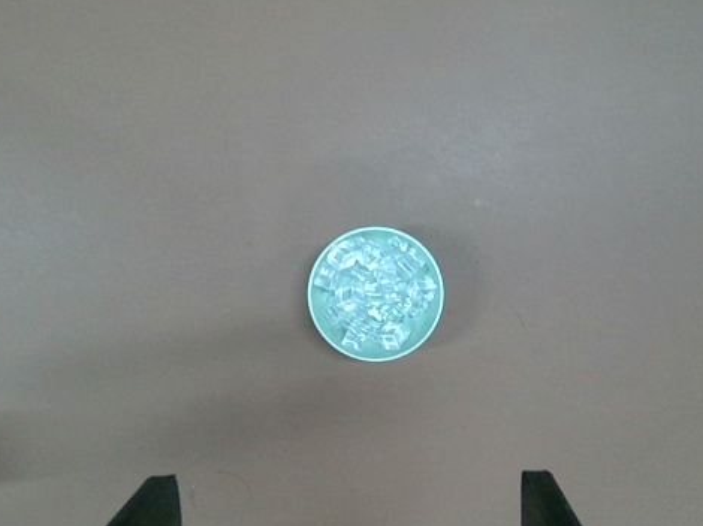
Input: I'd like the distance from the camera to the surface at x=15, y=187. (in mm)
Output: 644 mm
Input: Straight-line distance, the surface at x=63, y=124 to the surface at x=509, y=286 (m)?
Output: 0.506 m
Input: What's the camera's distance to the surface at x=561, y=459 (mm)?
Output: 622 mm
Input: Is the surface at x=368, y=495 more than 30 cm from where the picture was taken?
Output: yes
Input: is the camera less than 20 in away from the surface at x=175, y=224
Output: no
